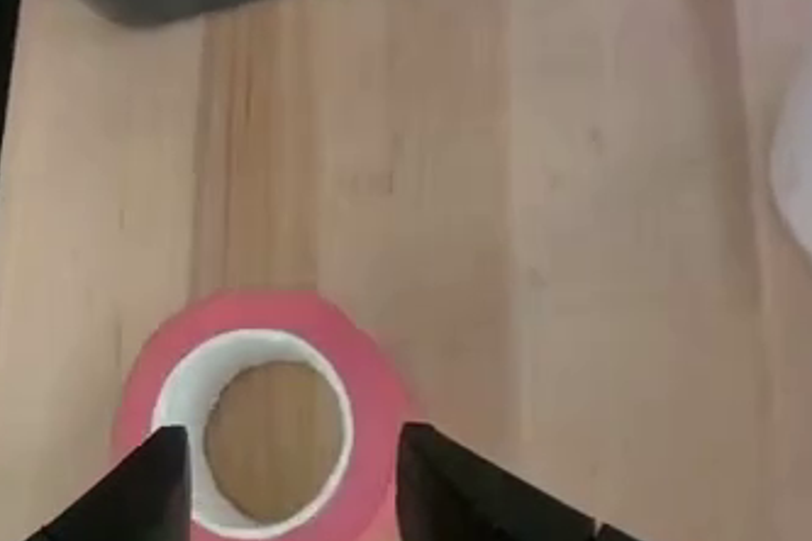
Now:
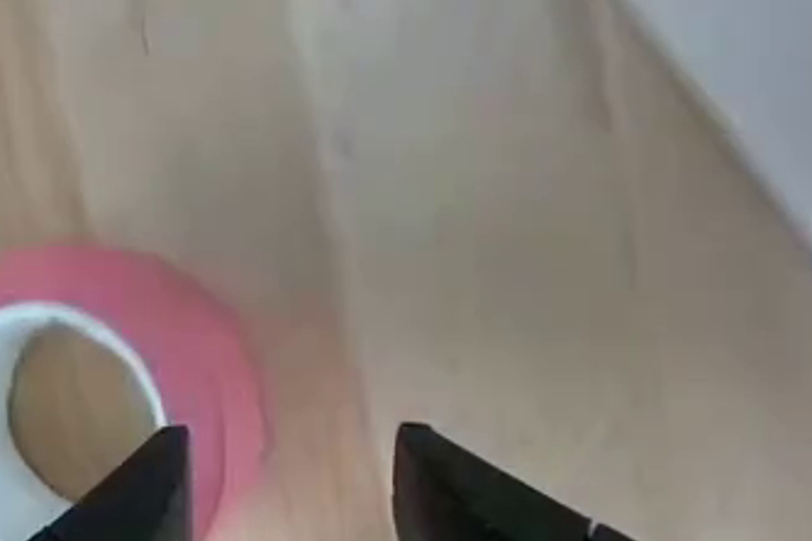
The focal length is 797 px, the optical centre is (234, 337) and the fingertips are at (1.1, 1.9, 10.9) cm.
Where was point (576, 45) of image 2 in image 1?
[739, 246]
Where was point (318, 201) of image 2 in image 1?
[505, 315]
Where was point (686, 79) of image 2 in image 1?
out of view
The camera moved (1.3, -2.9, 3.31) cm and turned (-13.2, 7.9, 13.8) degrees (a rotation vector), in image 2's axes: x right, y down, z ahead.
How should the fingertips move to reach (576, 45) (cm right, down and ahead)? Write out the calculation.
In image 1: (739, 246)
Lens distortion: small
Without the rotation = (739, 246) rotated by (13.2, -7.9, -13.8) degrees = (569, -41)
Disparity in y = -41 - 45 = -86 px
Pixels from centre = -41 - 337 = -378 px
Depth = (focal length · move down - pixels from centre · move ahead) / disparity = (797 · (-2.9) - (-378) · 3.31) / (-86) = (-2311.3 - (-1251.18)) / (-86) = -1060.12 / (-86) = 12.3 cm
Right of the camera = (x - centre x) · depth / focal length = (576 - 234) · 12.3 / 797 = 5.3 cm
Down from the camera = (y - centre y) · depth / focal length = (45 - 337) · 12.3 / 797 = -4.5 cm
Offset = (right, down, depth) - fingertips = (5.3, -4.5, 12.3) - (1.1, 1.9, 10.9) = (4.2, -6.4, 1.4) cm
Would the fingertips close on that exact spot? no
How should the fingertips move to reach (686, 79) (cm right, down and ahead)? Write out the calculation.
In image 1: out of view, so can't triangulate
Depth ≈ 11.6 cm
Right of the camera = (x - centre x) · depth / focal length = (686 - 234) · 11.6 / 797 = 6.6 cm
Down from the camera = (y - centre y) · depth / focal length = (79 - 337) · 11.6 / 797 = -3.8 cm
Offset = (right, down, depth) - fingertips = (6.6, -3.8, 11.6) - (1.1, 1.9, 10.9) = (5.5, -5.7, 0.7) cm
Would the fingertips close on that exact spot? no
